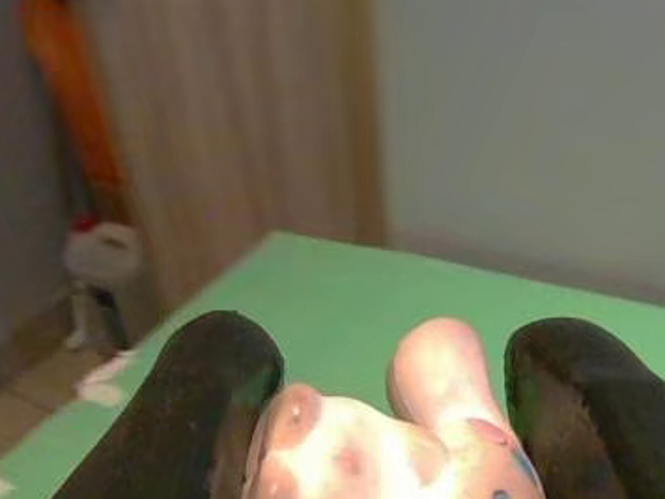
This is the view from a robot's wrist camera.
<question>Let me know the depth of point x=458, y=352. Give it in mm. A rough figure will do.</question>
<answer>about 101 mm</answer>
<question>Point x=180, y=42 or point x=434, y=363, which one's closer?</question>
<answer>point x=434, y=363</answer>
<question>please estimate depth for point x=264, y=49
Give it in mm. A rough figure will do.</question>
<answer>about 800 mm</answer>
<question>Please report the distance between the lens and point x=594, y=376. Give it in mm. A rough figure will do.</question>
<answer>about 78 mm</answer>
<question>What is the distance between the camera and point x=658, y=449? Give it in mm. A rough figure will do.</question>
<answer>about 66 mm</answer>
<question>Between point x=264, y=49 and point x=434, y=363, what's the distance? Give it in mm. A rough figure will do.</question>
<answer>about 740 mm</answer>
